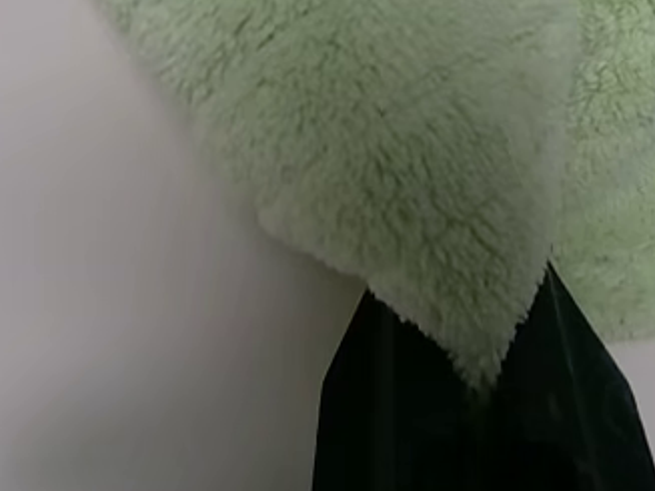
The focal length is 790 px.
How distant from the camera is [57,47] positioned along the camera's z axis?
139mm

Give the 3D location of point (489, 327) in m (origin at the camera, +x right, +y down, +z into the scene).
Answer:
(0.019, 0.010, 0.094)

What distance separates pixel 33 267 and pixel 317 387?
0.166 feet

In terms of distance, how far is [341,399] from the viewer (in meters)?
0.09

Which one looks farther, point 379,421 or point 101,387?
point 101,387

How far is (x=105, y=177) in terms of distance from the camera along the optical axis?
0.14 meters

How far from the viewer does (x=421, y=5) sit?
4.40 inches

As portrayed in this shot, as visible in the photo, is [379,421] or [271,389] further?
[271,389]

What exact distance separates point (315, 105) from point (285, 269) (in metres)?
0.04

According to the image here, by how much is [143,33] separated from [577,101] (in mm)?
67

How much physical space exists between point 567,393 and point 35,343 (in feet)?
0.28

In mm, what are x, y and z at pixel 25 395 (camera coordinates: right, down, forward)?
(-46, 23, 129)

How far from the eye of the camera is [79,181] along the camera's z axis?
136mm

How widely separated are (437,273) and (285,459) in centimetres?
5.1

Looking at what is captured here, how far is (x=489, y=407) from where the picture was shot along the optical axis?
3.39 inches

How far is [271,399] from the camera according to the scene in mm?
137

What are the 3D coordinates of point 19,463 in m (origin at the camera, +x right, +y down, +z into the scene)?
(-0.046, 0.033, 0.127)

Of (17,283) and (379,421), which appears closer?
(379,421)

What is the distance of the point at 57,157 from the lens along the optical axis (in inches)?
5.36

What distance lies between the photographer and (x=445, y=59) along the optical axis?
11.2cm

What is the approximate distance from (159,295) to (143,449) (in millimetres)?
24
